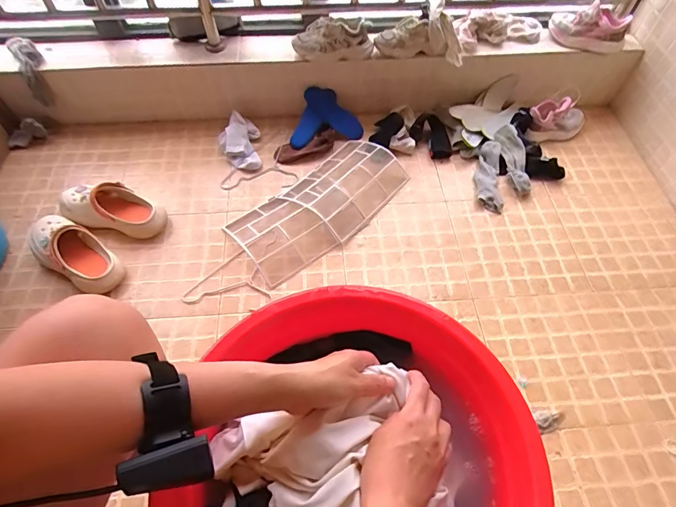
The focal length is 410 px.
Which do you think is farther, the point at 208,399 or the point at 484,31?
the point at 484,31

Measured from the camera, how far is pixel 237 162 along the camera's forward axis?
1191 mm

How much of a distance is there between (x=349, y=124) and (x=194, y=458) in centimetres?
112.7

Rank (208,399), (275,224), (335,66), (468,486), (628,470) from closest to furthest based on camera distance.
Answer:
1. (208,399)
2. (468,486)
3. (628,470)
4. (275,224)
5. (335,66)

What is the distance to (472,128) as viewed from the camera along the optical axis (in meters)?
1.23

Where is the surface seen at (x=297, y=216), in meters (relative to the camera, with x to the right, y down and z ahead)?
(-0.106, -0.096, 1.068)

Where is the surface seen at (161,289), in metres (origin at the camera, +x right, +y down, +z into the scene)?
(-0.428, 0.086, 0.995)

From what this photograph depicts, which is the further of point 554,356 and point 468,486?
point 554,356

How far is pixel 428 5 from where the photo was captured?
1.12 metres

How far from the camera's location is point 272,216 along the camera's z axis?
106.6cm

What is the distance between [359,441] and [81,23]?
4.082 feet

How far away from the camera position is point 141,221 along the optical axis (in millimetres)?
1042

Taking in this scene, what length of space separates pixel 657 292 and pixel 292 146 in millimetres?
1052

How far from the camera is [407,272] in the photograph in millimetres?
1029

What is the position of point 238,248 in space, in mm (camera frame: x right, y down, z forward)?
(-256, -14, 1058)

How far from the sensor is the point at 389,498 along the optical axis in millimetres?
370

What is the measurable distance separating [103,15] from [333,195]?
2.407 feet

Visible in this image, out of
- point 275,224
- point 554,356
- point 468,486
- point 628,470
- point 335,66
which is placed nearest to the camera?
point 468,486

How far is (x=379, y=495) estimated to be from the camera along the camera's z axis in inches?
14.77

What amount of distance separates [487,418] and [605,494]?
0.49 metres

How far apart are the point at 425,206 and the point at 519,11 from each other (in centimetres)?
66.0

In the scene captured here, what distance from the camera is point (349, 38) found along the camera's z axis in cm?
112.5

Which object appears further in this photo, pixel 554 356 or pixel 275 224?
pixel 275 224
